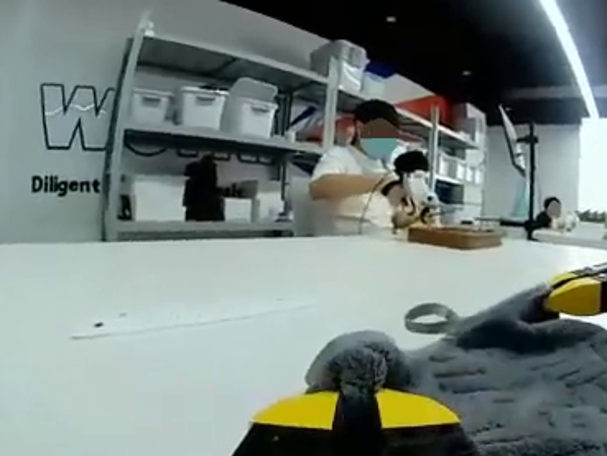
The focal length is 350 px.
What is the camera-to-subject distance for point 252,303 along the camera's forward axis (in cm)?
40.4

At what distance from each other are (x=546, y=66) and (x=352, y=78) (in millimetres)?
2720

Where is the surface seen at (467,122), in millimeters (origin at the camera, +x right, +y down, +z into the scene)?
(2298, -1529, 4394)

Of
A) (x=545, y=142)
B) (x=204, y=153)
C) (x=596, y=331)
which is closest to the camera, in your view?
(x=596, y=331)

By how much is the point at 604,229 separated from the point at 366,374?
3.681 m

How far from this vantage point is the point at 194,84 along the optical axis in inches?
98.57

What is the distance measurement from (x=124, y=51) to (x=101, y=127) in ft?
1.994

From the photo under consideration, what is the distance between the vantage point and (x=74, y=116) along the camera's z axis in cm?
201.3

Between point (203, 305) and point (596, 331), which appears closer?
point (596, 331)

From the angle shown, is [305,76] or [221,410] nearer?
[221,410]

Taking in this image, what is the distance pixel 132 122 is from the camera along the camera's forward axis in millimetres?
1819

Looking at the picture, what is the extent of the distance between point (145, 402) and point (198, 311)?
0.586ft

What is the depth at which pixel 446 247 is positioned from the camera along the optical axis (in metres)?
1.089

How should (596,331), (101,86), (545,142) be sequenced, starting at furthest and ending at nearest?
(545,142)
(101,86)
(596,331)

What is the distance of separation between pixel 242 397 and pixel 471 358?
0.143m

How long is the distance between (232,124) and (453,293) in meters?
2.023

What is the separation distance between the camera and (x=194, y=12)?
2441 mm

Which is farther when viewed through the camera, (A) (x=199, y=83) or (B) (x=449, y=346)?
(A) (x=199, y=83)

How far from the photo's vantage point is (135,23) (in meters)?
2.163

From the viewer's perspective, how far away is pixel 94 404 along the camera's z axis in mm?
163

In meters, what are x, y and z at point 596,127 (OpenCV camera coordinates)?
(4.429, -1.625, 3.777)

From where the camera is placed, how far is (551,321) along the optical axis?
0.630 feet

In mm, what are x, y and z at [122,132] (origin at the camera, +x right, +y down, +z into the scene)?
(-1030, -530, 1716)
